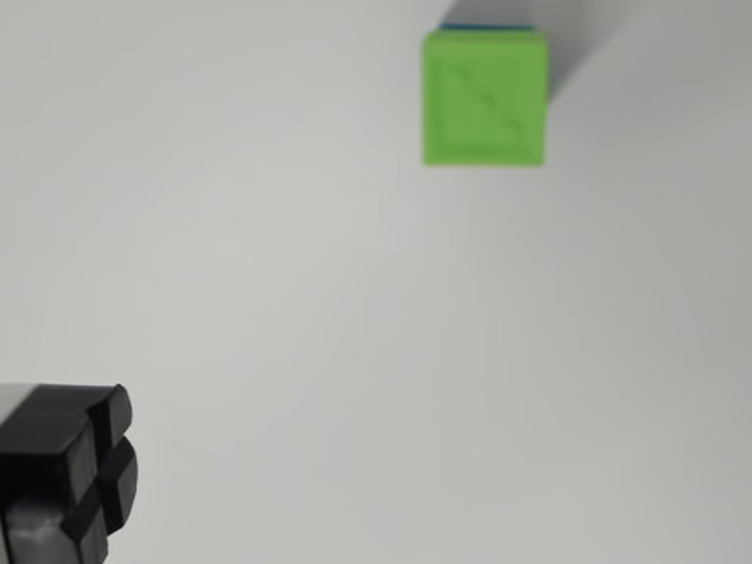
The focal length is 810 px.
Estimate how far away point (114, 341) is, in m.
0.504
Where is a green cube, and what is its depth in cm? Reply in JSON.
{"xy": [486, 74], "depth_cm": 34.8}
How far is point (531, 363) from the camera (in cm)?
50.5
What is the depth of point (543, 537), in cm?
54.2
